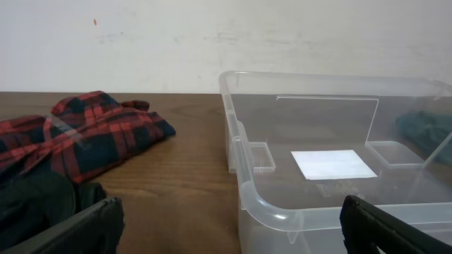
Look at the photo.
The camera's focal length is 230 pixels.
Prompt: How should the gripper move laterally to back off from the black garment at pixel x=41, y=198: to the right or to the left?
A) right
B) left
Response: A

Prompt: In the image, to move the plaid shirt at pixel x=74, y=142 to the black garment at pixel x=41, y=198, is the direction down or up?
A) up
B) down
Response: B

Prompt: Holding the plaid shirt at pixel x=74, y=142 in place, would the gripper need a rightward shift to come in line with it?
A) Yes
B) No
Response: B

